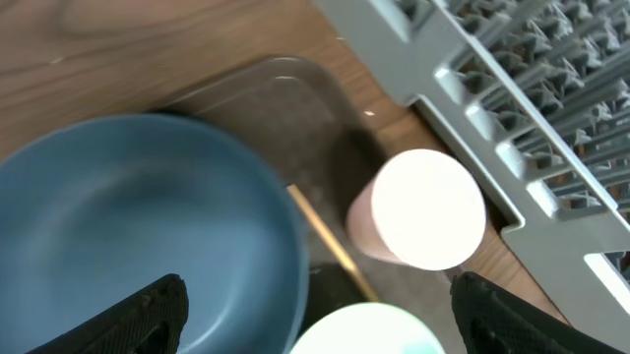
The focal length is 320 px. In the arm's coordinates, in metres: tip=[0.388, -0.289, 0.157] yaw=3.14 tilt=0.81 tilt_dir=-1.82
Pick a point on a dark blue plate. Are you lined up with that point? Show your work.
Dark blue plate: at (129, 216)
Spot straight below the gripper: (266, 285)
Error right in the image ≈ -0.100 m
Error up in the image ≈ 0.046 m
Image right, in the arm's axes = (cos(yaw), sin(yaw)) = (cos(3.14), sin(3.14)) = (-1.000, 0.002)
Image up, in the arm's axes = (-sin(yaw), cos(yaw)) = (-0.002, -1.000)
Move = error right × image right + error up × image up = -0.100 × (-1.000, 0.002) + 0.046 × (-0.002, -1.000) = (0.100, -0.046) m
New position = tip + move = (0.388, -0.289) + (0.100, -0.046) = (0.488, -0.335) m
Length of the move = √(0.100² + (-0.046)²) = 0.110 m
Lined up (within 0.02 m)? 0.110 ≥ 0.02, so no
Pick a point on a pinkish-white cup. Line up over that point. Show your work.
Pinkish-white cup: at (423, 210)
Spot straight below the gripper: (266, 285)
Error right in the image ≈ 0.088 m
Error up in the image ≈ 0.045 m
Image right, in the arm's axes = (cos(yaw), sin(yaw)) = (cos(3.14), sin(3.14)) = (-1.000, 0.002)
Image up, in the arm's axes = (-sin(yaw), cos(yaw)) = (-0.002, -1.000)
Move = error right × image right + error up × image up = 0.088 × (-1.000, 0.002) + 0.045 × (-0.002, -1.000) = (-0.088, -0.045) m
New position = tip + move = (0.388, -0.289) + (-0.088, -0.045) = (0.300, -0.334) m
Length of the move = √((-0.088)² + (-0.045)²) = 0.099 m
Lined up before the move (within 0.02 m)? 0.099 ≥ 0.02, so no
